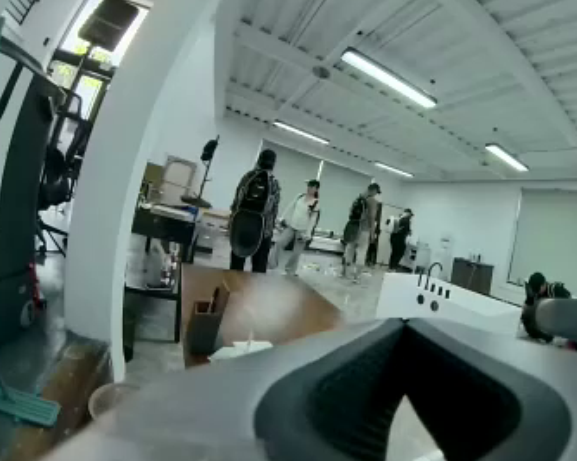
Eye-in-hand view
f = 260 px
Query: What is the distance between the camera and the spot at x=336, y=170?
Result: 546.0 centimetres
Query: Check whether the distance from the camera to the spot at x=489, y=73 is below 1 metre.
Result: no
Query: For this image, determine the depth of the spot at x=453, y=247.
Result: 485.2 centimetres
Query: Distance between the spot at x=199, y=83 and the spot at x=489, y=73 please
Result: 595.6 centimetres
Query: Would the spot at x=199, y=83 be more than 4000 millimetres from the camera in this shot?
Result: yes
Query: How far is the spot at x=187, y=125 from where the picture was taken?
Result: 590.4 centimetres
